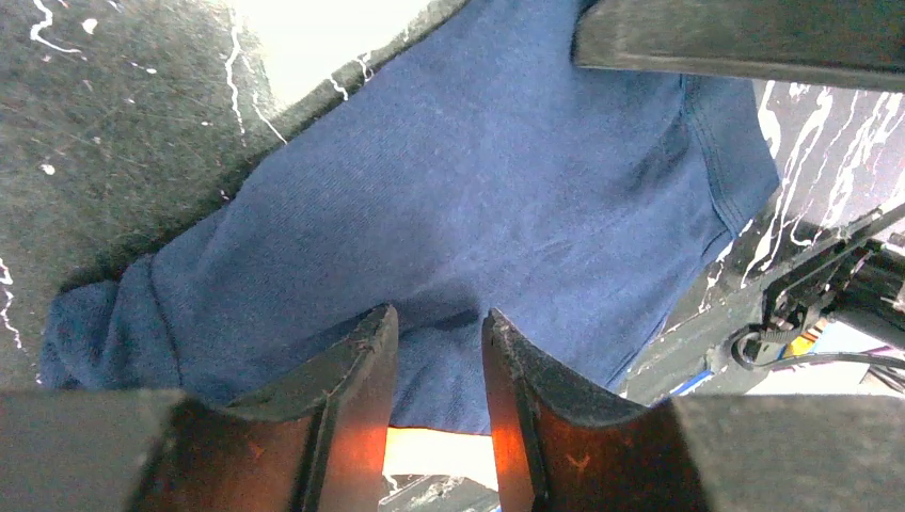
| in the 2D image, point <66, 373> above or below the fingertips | below |
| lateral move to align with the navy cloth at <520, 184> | 0.026 meters right |
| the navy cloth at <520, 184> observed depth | 0.144 meters |
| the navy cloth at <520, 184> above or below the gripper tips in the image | above |
